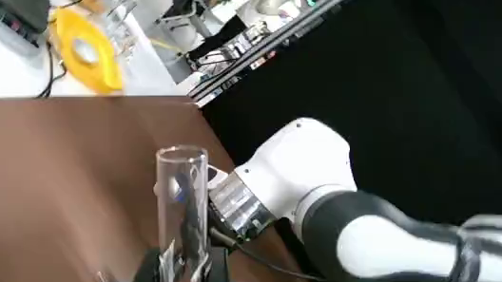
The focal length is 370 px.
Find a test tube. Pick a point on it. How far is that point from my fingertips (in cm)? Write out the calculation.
Where the fingertips would meet: at (187, 267), depth ≈ 15.6 cm
Test tube: at (181, 163), depth ≈ 13.0 cm
Ahead = object depth - fingertip depth = 13.0 - 15.6 = -2.6 cm
Right of the fingertips ≈ -0.1 cm
Down from the fingertips ≈ -4.5 cm
Straight-line distance = √(ahead² + right² + down²) = √((-2.6)² + (-0.1)² + (-4.5)²) = 5.2 cm
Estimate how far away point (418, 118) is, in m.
1.18
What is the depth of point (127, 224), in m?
0.63
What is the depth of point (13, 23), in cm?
63.2
